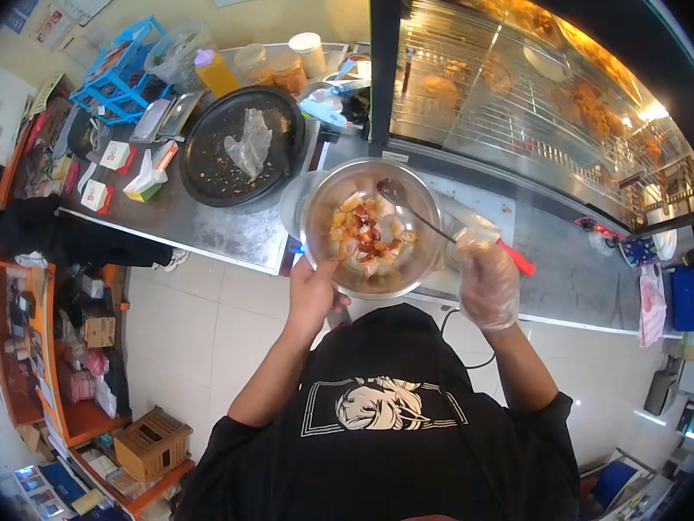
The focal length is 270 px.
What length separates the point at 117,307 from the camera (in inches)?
55.09

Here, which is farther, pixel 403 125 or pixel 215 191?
pixel 215 191

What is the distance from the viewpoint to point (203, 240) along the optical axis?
25.64 inches

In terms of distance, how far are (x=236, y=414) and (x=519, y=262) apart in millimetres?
670

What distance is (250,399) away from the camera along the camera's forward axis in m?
0.344

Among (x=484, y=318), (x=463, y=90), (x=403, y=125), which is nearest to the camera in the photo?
(x=484, y=318)

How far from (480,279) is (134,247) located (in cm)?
201.2

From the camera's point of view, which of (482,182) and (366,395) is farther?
(482,182)

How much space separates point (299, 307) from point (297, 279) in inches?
1.59

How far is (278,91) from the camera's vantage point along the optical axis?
2.051 feet

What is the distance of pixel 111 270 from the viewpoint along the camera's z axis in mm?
1377

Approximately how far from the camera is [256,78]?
0.611 meters

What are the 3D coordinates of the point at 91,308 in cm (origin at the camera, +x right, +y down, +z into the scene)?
(-181.4, 34.8, 122.8)

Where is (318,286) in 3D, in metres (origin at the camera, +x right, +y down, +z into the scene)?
(-0.038, 0.035, 0.361)

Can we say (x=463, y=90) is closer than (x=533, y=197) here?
Yes

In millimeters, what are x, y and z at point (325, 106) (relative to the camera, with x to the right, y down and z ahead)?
(-44, -323, 496)

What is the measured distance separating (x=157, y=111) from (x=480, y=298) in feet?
3.230

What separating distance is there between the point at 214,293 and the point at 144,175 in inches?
38.76

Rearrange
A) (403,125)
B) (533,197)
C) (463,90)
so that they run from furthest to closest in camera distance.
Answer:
(533,197) → (403,125) → (463,90)

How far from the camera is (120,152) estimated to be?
0.664 metres

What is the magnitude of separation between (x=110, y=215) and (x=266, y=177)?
0.709 m

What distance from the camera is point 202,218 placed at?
2.211 ft

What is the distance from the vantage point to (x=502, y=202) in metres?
0.617
